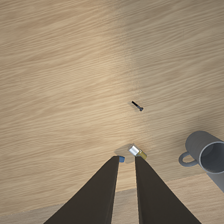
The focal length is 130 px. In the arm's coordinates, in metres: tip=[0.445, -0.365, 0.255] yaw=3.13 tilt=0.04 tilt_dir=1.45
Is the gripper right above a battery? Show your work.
Battery: pixel (136, 151)
Where the gripper would land: (128, 116)
Offset right in the picture ≈ 0.022 m
Offset up in the picture ≈ -0.088 m
Picture right, in the arm's axes = (cos(yaw), sin(yaw)) = (cos(3.13), sin(3.13)) = (-1.000, 0.012)
Picture up, in the arm's axes = (-sin(yaw), cos(yaw)) = (-0.012, -1.000)
Move = offset right × picture right + offset up × picture up = 0.022 × (-1.000, 0.012) + (-0.088) × (-0.012, -1.000) = (-0.021, 0.088) m
New position = tip + move = (0.445, -0.365) + (-0.021, 0.088) = (0.424, -0.277) m
Length of the move = √((-0.021)² + 0.088²) = 0.090 m
Lined up (within 0.02 m)? 0.090 ≥ 0.02, so no
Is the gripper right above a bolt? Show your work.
Bolt: pixel (137, 106)
Where the gripper would land: (128, 116)
Offset right in the picture ≈ 0.023 m
Offset up in the picture ≈ 0.029 m
Picture right, in the arm's axes = (cos(yaw), sin(yaw)) = (cos(3.13), sin(3.13)) = (-1.000, 0.012)
Picture up, in the arm's axes = (-sin(yaw), cos(yaw)) = (-0.012, -1.000)
Move = offset right × picture right + offset up × picture up = 0.023 × (-1.000, 0.012) + 0.029 × (-0.012, -1.000) = (-0.023, -0.029) m
New position = tip + move = (0.445, -0.365) + (-0.023, -0.029) = (0.422, -0.394) m
Length of the move = √((-0.023)² + (-0.029)²) = 0.037 m
Lined up (within 0.02 m)? 0.037 ≥ 0.02, so no
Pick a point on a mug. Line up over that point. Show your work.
Mug: pixel (210, 155)
Where the gripper would land: (128, 116)
Offset right in the picture ≈ 0.221 m
Offset up in the picture ≈ -0.101 m
Picture right, in the arm's axes = (cos(yaw), sin(yaw)) = (cos(3.13), sin(3.13)) = (-1.000, 0.012)
Picture up, in the arm's axes = (-sin(yaw), cos(yaw)) = (-0.012, -1.000)
Move = offset right × picture right + offset up × picture up = 0.221 × (-1.000, 0.012) + (-0.101) × (-0.012, -1.000) = (-0.220, 0.104) m
New position = tip + move = (0.445, -0.365) + (-0.220, 0.104) = (0.225, -0.261) m
Length of the move = √((-0.220)² + 0.104²) = 0.243 m
Lined up before the move (within 0.02 m)? 0.243 ≥ 0.02, so no
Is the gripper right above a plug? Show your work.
Plug: pixel (121, 159)
Where the gripper would land: (128, 116)
Offset right in the picture ≈ -0.020 m
Offset up in the picture ≈ -0.122 m
Picture right, in the arm's axes = (cos(yaw), sin(yaw)) = (cos(3.13), sin(3.13)) = (-1.000, 0.012)
Picture up, in the arm's axes = (-sin(yaw), cos(yaw)) = (-0.012, -1.000)
Move = offset right × picture right + offset up × picture up = -0.020 × (-1.000, 0.012) + (-0.122) × (-0.012, -1.000) = (0.021, 0.122) m
New position = tip + move = (0.445, -0.365) + (0.021, 0.122) = (0.466, -0.243) m
Length of the move = √(0.021² + 0.122²) = 0.124 m
Lined up (within 0.02 m)? 0.124 ≥ 0.02, so no
